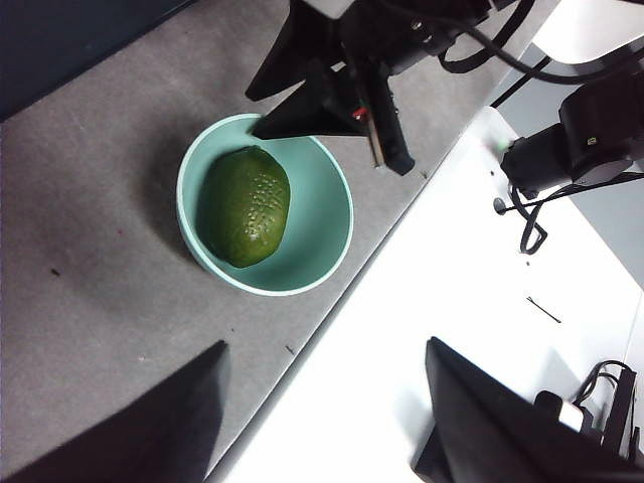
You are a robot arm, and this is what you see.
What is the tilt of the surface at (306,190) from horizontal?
approx. 64 degrees
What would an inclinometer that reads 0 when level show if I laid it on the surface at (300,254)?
approx. 63 degrees
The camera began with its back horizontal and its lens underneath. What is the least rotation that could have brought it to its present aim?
approx. 32 degrees
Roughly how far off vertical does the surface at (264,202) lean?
approx. 87 degrees
